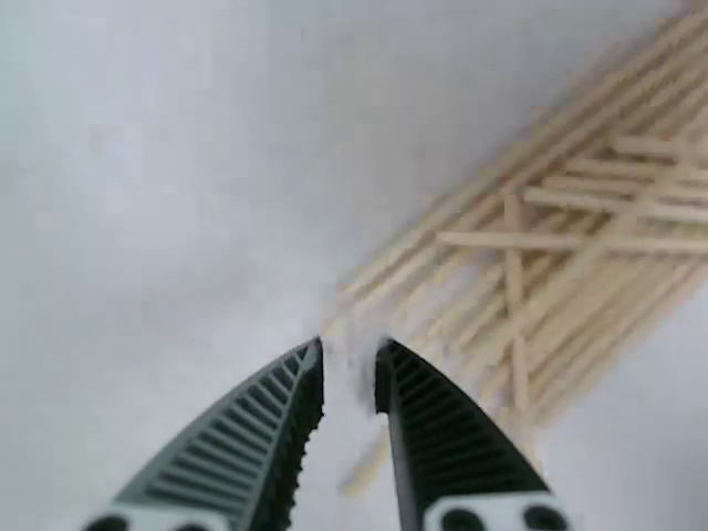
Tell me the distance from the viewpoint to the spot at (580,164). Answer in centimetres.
16.5 cm
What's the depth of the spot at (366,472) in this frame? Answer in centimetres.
21.4 cm
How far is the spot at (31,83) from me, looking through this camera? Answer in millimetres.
173 mm
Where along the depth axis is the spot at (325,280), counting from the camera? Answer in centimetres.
19.0 cm
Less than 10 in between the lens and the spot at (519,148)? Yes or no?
yes
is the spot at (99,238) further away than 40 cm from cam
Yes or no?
no
